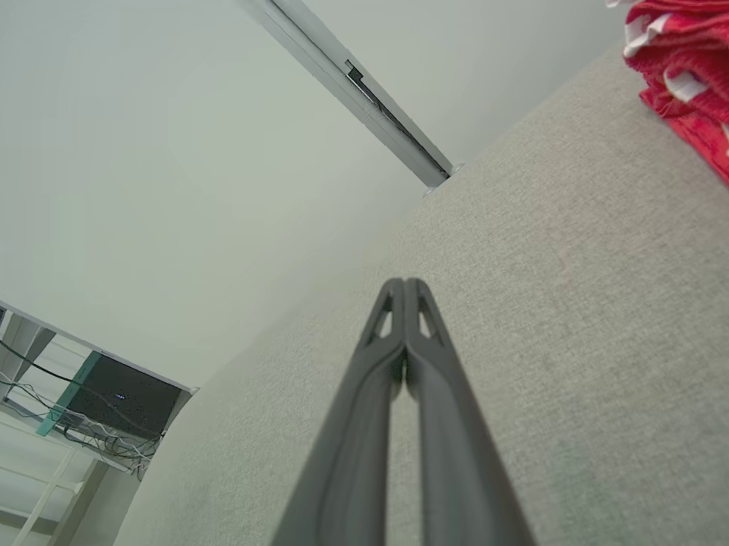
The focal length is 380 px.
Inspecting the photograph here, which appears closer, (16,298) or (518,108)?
(518,108)

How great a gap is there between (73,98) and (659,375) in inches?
34.51

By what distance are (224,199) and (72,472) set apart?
3351 millimetres

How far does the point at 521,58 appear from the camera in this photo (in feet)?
1.800

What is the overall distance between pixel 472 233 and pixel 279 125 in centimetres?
49.6

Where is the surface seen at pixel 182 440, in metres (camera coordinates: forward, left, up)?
(0.563, 0.260, -0.242)

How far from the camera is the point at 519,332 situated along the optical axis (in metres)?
0.196

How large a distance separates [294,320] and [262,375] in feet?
0.257

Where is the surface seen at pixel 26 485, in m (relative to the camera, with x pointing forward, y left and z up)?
(2.698, 2.331, -1.470)

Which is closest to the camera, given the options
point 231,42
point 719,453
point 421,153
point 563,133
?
point 719,453

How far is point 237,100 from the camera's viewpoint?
64.2cm

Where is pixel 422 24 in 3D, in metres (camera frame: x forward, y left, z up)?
(0.538, -0.086, 0.371)

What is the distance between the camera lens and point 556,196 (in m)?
0.235

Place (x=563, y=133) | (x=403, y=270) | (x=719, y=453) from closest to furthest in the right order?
(x=719, y=453)
(x=563, y=133)
(x=403, y=270)

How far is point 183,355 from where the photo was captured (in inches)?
44.32

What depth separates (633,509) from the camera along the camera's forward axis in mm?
120

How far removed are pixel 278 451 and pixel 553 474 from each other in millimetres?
239

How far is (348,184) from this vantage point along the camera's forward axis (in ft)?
2.371

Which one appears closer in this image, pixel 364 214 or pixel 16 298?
pixel 364 214

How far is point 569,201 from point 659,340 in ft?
0.365

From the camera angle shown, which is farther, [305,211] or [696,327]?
[305,211]

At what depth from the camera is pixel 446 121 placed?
24.69 inches

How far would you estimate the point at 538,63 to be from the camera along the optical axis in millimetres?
550
